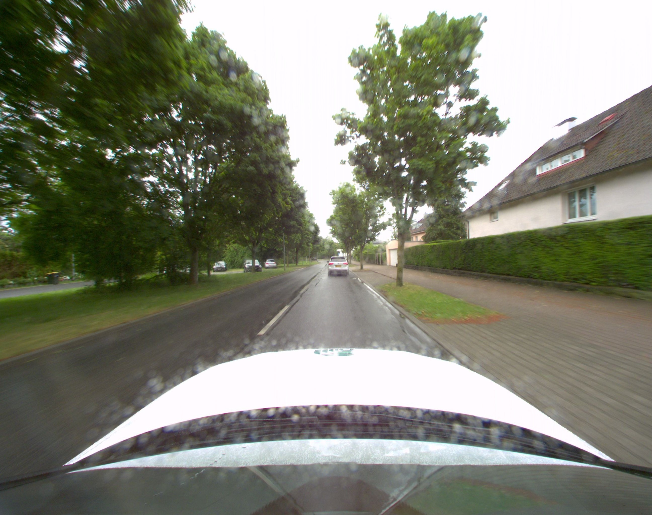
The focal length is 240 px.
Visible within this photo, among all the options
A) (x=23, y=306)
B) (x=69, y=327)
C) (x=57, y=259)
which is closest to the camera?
(x=69, y=327)

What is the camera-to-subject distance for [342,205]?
26244 mm

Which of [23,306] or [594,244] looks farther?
[23,306]

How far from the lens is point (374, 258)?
4556 cm

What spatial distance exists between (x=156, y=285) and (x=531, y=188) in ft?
79.9

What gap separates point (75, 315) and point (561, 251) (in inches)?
579

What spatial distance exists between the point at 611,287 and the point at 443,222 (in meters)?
22.4

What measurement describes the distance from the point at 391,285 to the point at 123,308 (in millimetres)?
9942

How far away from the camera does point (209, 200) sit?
12362 millimetres

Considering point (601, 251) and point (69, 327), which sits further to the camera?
point (601, 251)

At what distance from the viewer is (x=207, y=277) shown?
17740 millimetres

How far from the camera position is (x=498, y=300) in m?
6.83

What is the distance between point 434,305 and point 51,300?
15.5 meters

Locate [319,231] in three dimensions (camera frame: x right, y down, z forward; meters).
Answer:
(-2.42, -5.17, 53.24)

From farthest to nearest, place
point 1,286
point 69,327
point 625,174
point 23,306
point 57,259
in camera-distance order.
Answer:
point 1,286
point 57,259
point 625,174
point 23,306
point 69,327

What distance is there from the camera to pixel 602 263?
6.74 meters

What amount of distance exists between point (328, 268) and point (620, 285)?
15.7m

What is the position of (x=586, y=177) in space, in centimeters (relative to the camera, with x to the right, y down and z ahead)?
(1250, -377, 1191)

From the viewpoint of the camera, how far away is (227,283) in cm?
1470

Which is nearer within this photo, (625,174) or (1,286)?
(625,174)

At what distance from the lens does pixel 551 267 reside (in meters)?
8.29

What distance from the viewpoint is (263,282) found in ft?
50.3

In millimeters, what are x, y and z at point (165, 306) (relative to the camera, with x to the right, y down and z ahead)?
(-5024, 1504, 7410)
